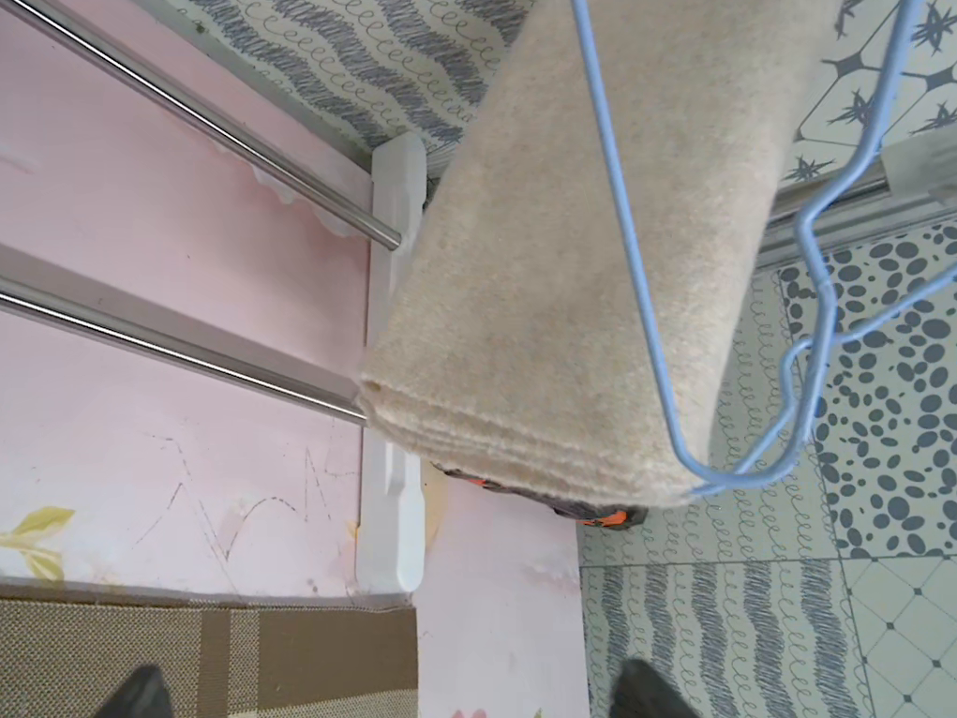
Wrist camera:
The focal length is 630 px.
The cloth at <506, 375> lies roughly 21 cm from the fingertips.
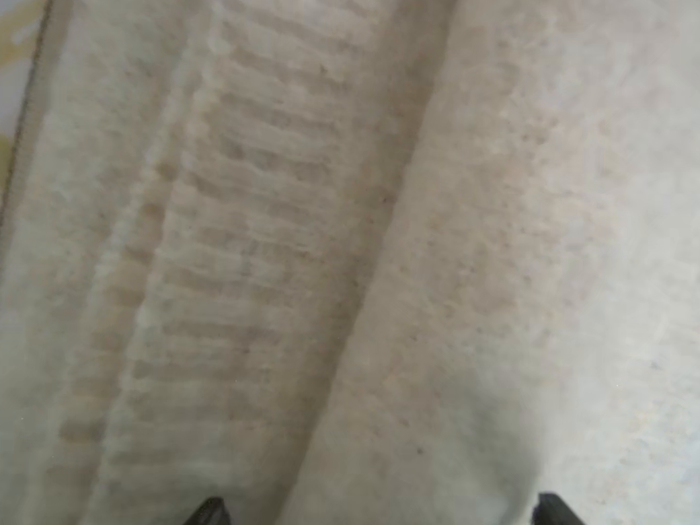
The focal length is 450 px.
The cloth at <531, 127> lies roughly 8 cm from the fingertips.
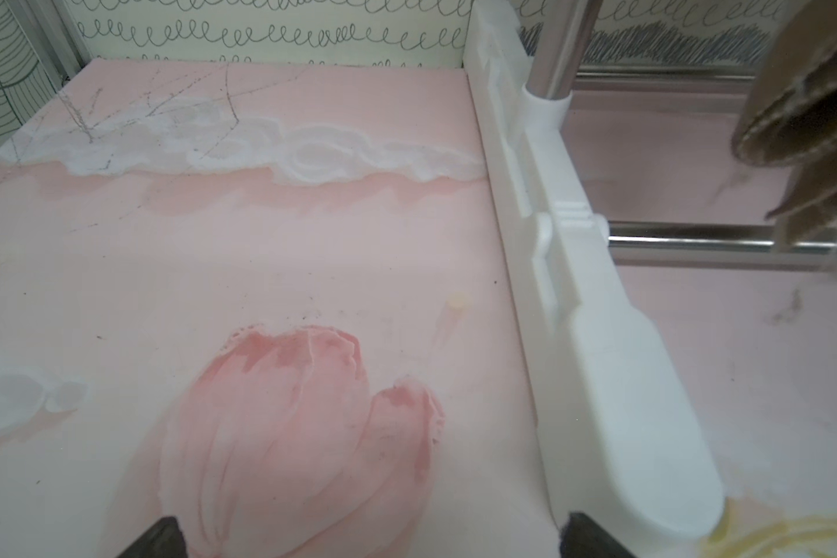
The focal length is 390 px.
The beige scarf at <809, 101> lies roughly 18 cm from the fingertips.
